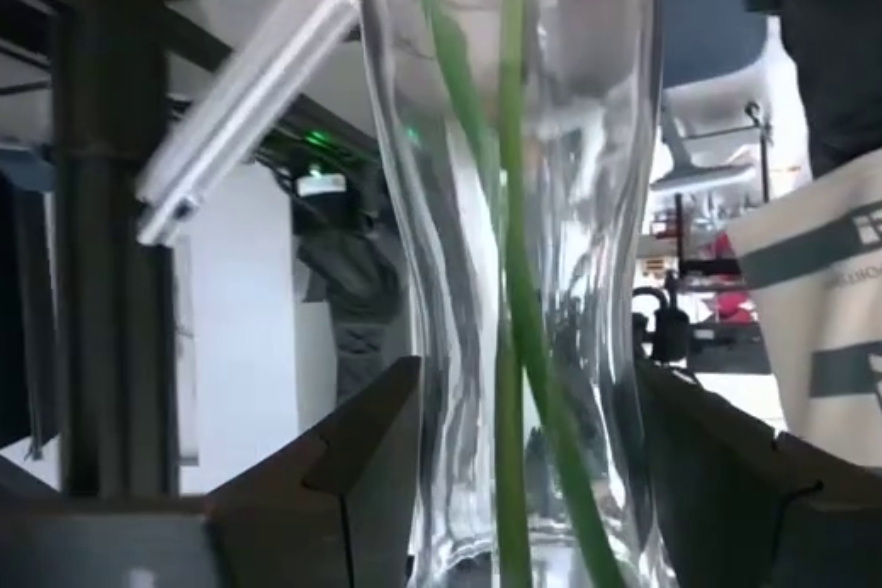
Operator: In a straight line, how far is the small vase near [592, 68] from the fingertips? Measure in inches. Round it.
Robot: 2 in
